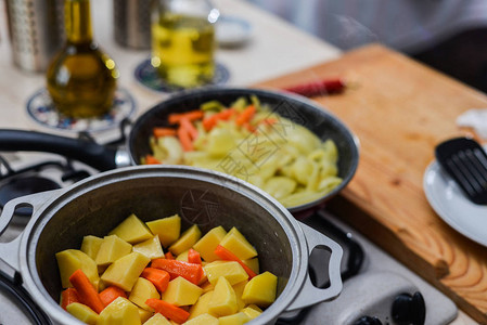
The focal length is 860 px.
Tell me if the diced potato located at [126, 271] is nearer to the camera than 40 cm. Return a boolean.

false

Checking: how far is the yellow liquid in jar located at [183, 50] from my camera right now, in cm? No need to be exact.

126 cm

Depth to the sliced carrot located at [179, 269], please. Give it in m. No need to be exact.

0.76 m

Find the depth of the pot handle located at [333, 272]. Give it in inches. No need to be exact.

27 in

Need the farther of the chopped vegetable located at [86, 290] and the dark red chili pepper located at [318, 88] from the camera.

the dark red chili pepper

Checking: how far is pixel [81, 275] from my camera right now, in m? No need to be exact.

0.74 m

